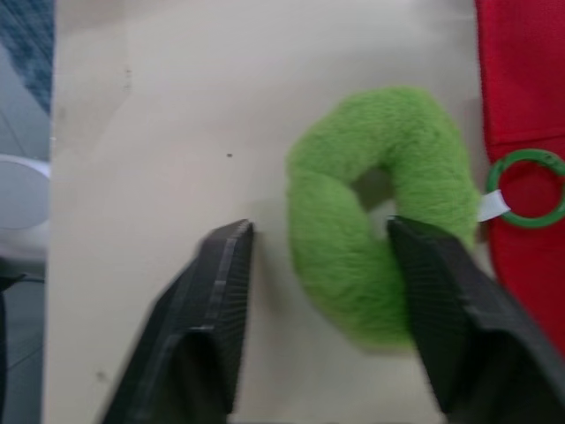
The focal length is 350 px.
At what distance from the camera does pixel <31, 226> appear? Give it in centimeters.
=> 24.9 cm
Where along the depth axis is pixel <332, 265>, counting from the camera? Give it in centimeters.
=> 9.0 cm
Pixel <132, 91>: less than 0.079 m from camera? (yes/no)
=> no
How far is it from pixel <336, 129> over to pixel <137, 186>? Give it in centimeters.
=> 6.5 cm
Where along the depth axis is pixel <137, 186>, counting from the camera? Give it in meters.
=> 0.111 m
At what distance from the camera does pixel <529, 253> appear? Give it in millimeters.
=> 100 mm
